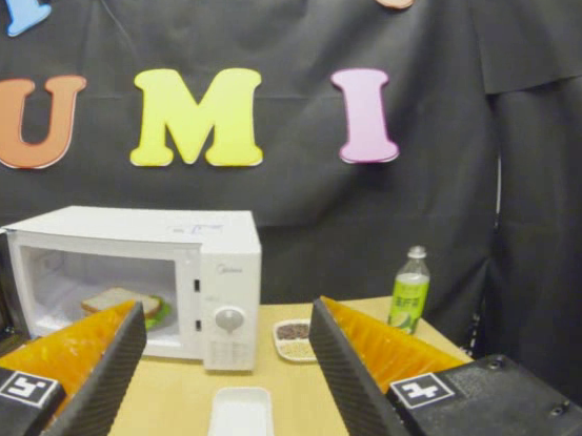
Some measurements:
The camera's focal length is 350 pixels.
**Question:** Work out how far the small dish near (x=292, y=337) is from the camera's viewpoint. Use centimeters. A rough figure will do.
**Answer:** 60

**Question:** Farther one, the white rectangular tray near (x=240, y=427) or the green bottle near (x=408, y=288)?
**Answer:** green bottle

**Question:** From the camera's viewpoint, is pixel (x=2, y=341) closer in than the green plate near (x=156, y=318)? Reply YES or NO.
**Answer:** YES

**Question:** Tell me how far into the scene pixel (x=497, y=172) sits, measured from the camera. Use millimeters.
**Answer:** 905

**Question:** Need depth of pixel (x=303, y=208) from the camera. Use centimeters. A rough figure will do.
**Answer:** 87

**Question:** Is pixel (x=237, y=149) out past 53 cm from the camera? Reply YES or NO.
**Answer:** YES

